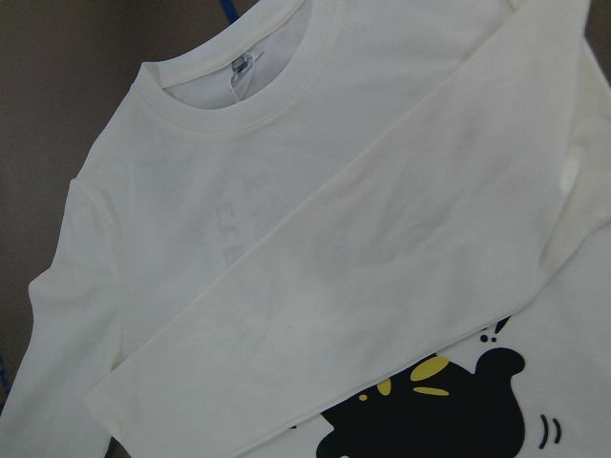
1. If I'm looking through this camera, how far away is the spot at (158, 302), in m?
The depth is 0.392 m.
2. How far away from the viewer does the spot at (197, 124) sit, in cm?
37.9 cm.
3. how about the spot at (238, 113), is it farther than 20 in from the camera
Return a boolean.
false
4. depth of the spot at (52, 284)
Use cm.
Depth: 44.1 cm.
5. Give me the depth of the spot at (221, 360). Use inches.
The camera is 14.4 in from the spot at (221, 360).
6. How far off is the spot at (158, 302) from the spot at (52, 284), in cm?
Looks like 13.3 cm.
